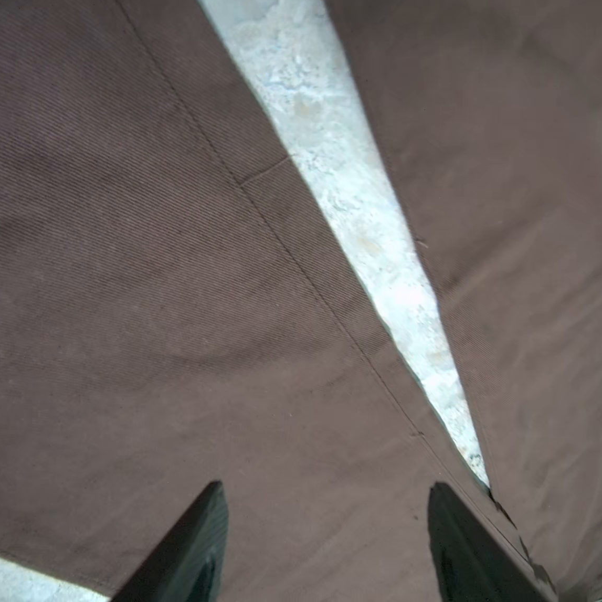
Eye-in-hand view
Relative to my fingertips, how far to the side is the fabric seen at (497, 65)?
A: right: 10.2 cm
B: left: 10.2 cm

A: right: 10.2 cm

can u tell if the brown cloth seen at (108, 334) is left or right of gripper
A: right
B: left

B: left

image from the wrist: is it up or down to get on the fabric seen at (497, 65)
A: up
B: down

A: up

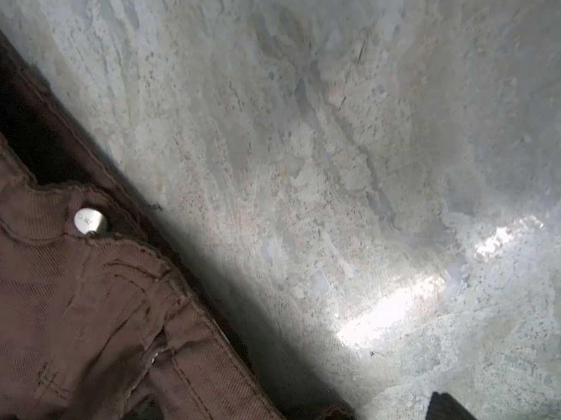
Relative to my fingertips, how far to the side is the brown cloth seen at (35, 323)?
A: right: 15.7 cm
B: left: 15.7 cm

B: left: 15.7 cm

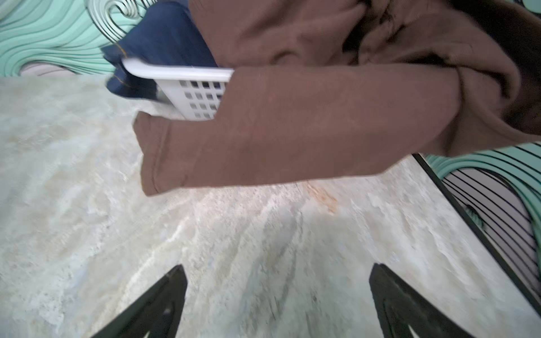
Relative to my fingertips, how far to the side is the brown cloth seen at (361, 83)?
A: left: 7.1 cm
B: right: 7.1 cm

B: right: 7.1 cm

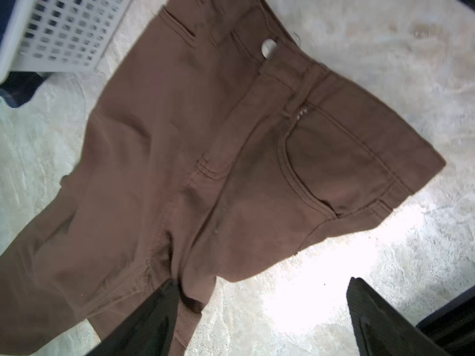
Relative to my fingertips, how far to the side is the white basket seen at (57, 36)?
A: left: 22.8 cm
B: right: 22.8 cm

A: left: 22.8 cm

